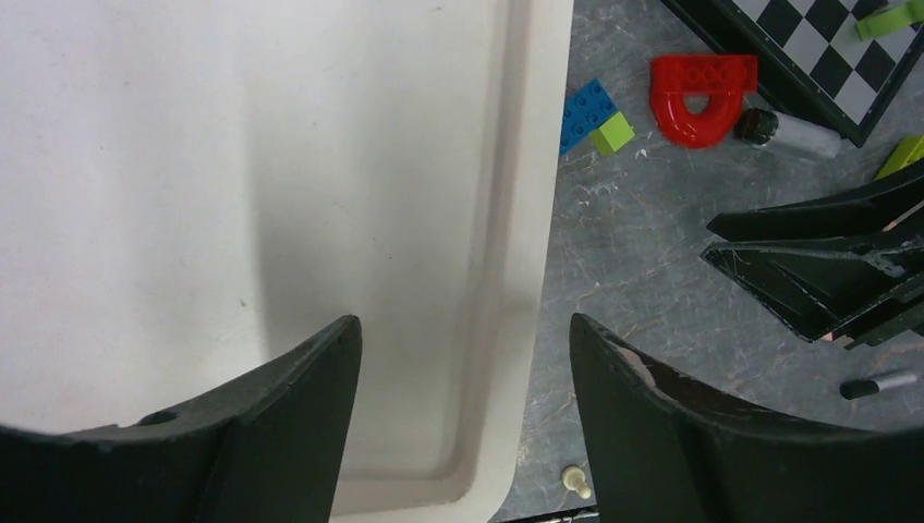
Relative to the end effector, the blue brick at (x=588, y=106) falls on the right.
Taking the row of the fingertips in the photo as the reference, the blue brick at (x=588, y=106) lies above it.
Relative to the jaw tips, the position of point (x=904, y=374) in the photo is lower.
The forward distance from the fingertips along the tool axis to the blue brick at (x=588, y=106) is 25 centimeters.
